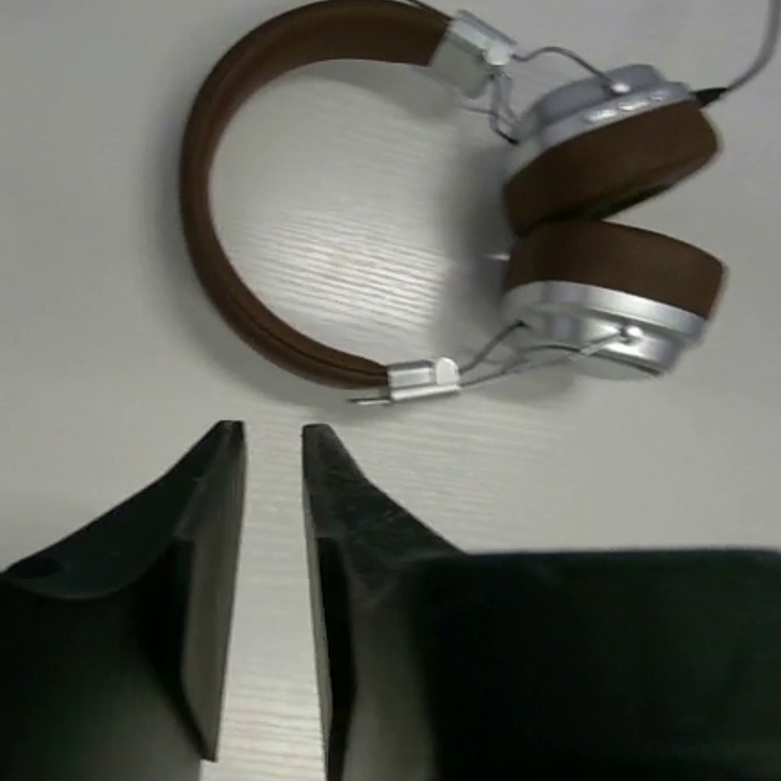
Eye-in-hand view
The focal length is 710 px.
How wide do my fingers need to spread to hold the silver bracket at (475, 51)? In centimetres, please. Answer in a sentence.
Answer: The physical width of the silver bracket at (475, 51) comes out to 2.4 centimetres.
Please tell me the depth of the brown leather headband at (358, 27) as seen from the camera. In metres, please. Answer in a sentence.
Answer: The brown leather headband at (358, 27) is at a depth of 0.272 metres.
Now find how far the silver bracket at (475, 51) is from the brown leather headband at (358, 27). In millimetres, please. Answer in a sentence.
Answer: The actual distance between the brown leather headband at (358, 27) and the silver bracket at (475, 51) is close to 46 millimetres.
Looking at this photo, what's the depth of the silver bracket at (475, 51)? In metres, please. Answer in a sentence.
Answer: The range from the camera to the silver bracket at (475, 51) is 0.269 metres.
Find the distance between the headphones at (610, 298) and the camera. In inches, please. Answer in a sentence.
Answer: The estimated depth of the headphones at (610, 298) from the camera is 9.6 inches.
